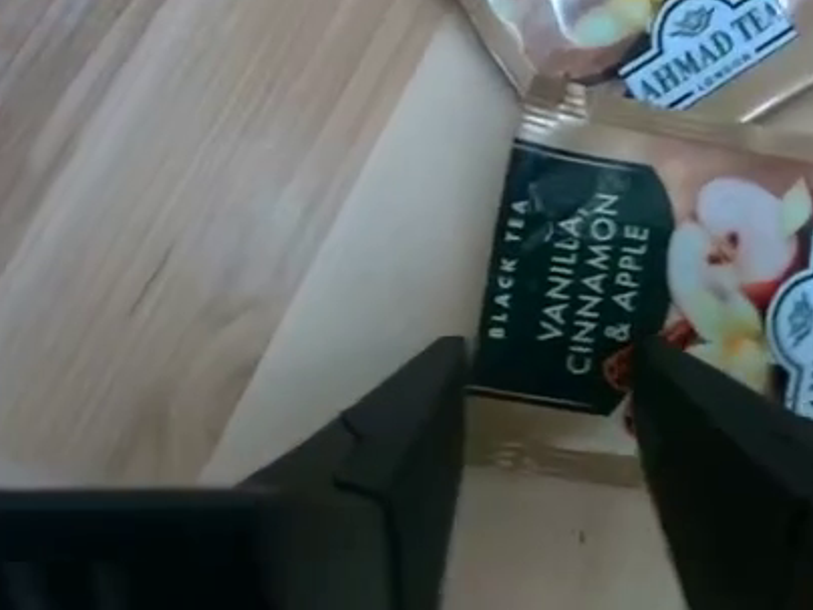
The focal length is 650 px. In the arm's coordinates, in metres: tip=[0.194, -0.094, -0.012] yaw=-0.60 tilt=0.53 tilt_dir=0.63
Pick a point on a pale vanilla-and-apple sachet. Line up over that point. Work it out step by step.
Pale vanilla-and-apple sachet: pixel (691, 278)
Going straight down, the gripper lands at: (554, 366)
Gap right in the image ≈ 0.021 m
Gap up in the image ≈ 0.014 m
Image right, in the arm's axes = (cos(yaw), sin(yaw)) = (cos(-0.60), sin(-0.60)) = (0.825, -0.565)
Image up, in the arm's axes = (-sin(yaw), cos(yaw)) = (0.565, 0.825)
Move = gap right × image right + gap up × image up = 0.021 × (0.825, -0.565) + 0.014 × (0.565, 0.825) = (0.025, 0.000) m
New position = tip + move = (0.194, -0.094) + (0.025, 0.000) = (0.219, -0.094) m
Distance to move = √(0.025² + 0.000²) = 0.025 m
Already lined up (within 0.02 m)? 0.025 ≥ 0.02, so no
